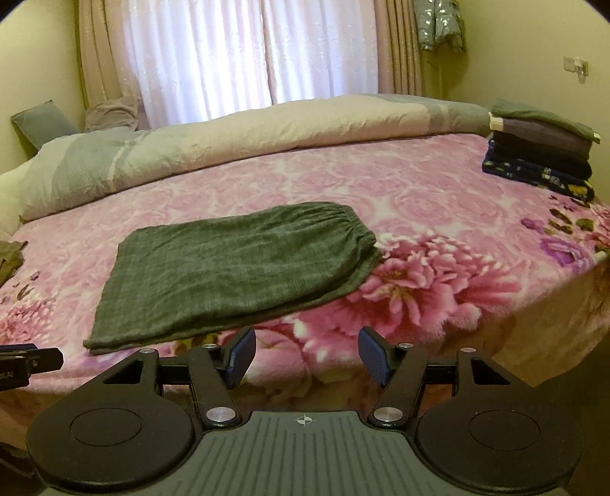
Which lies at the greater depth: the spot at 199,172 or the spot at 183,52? That would be the spot at 183,52.
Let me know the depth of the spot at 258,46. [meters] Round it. The spot at 258,46 sits about 1.6 m away.
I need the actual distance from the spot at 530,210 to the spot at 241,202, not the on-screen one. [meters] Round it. It's about 0.6 m.
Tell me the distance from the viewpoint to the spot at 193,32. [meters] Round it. The spot at 193,32 sits about 1.4 m away.
